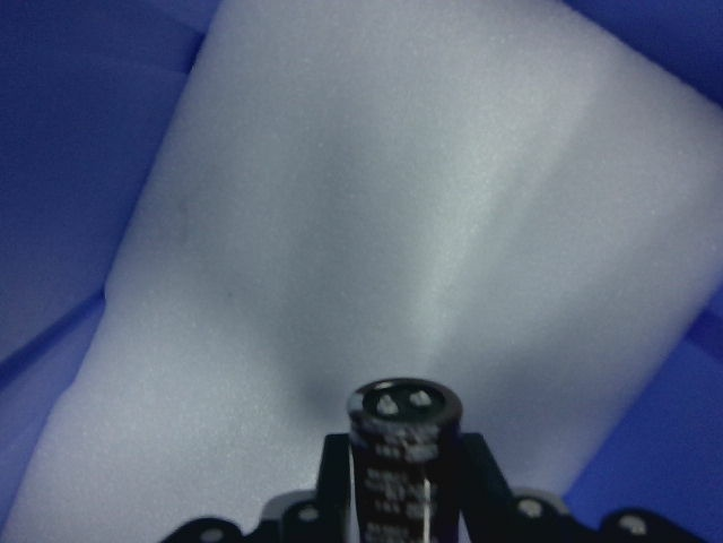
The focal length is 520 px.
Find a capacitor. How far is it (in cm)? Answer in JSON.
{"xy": [404, 419], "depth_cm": 13.5}
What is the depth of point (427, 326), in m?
0.201
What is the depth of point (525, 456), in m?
0.219
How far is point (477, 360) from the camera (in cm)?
20.6
